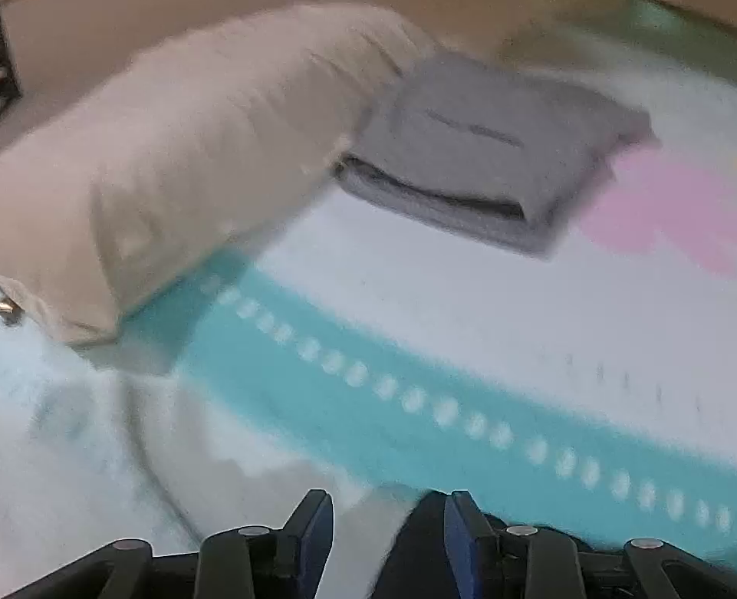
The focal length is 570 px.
[request] Estimate how far from the lens the spot at pixel (727, 531) is. (in cm) Roughly is fine. Digits only.
[reply] 25
[request] Estimate how far from the lens the spot at pixel (435, 288) is. (in cm) Roughly is fine. Digits only.
[reply] 39
[request] Estimate how far from the lens the spot at pixel (45, 251) is. (in cm) Roughly is fine. Digits only.
[reply] 31
[request] Estimate how far from the lens the spot at pixel (377, 232) is. (in cm) Roughly is fine. Digits only.
[reply] 43
[request] Estimate how far from the lens the spot at pixel (509, 563) is. (in cm) Roughly is fine. Digits only.
[reply] 9
[request] Estimate how far from the lens the spot at pixel (230, 277) is. (in cm) Roughly is fine. Digits only.
[reply] 39
